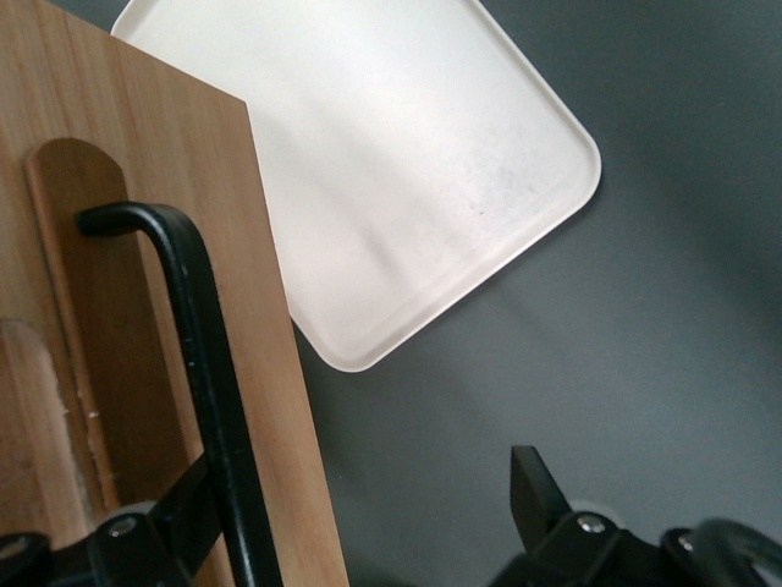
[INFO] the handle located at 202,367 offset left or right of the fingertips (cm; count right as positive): -3.9
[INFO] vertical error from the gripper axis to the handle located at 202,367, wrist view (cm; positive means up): +3.9
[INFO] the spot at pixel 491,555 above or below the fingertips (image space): below
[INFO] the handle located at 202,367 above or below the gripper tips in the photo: above
